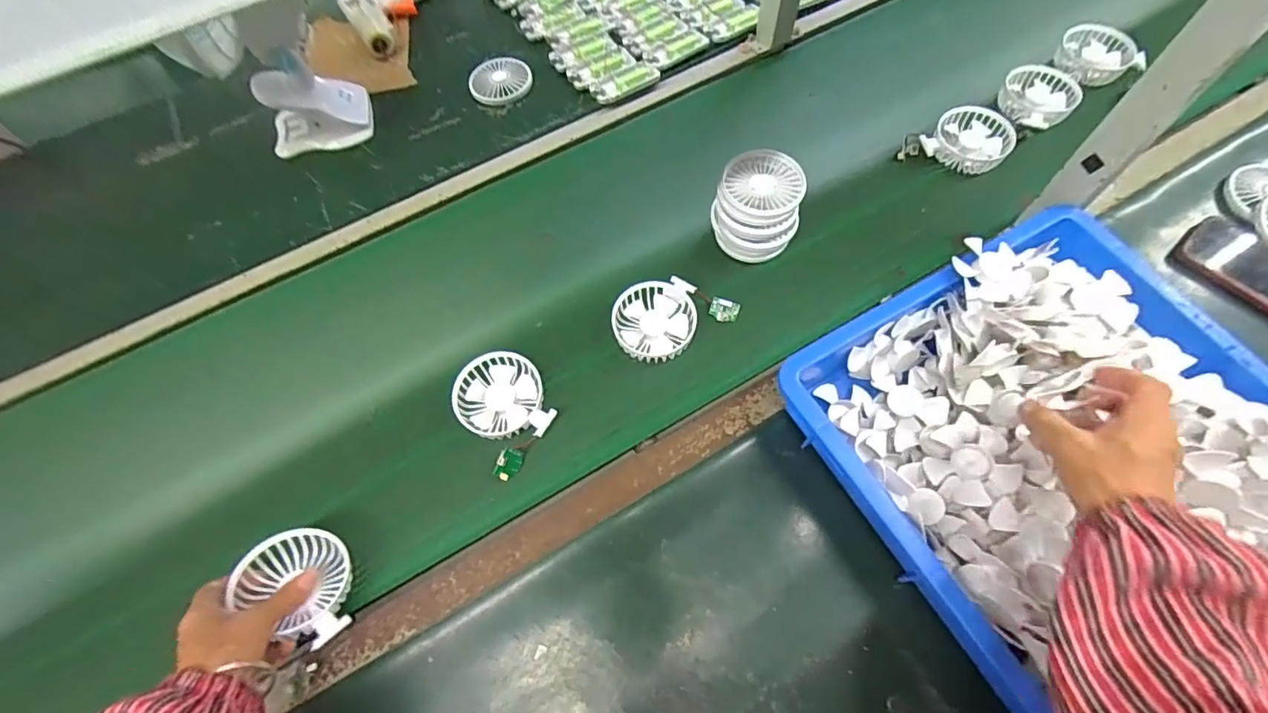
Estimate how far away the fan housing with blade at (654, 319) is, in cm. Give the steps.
Edge pixels: (610, 319), (697, 319)
Real span: about 9.5 cm
Span in pixels = 697 - 610 = 87 px
Focal length: about 550 px
Depth = focal length * real span / span in pixels = 550 * 9.5 / 87 = 60.1 cm
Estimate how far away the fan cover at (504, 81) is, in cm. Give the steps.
Edge pixels: (467, 81), (533, 81)
Real span: about 8.8 cm
Span in pixels = 533 - 467 = 66 px
Depth = focal length * real span / span in pixels = 550 * 8.8 / 66 = 73.3 cm
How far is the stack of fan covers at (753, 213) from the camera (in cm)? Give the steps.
Edge pixels: (759, 148), (758, 263)
Real span: about 12.8 cm
Span in pixels = sqrt((759 - 758)^2 + (263 - 148)^2) = 115 px
Depth = focal length * real span / span in pixels = 550 * 12.8 / 115 = 61.2 cm
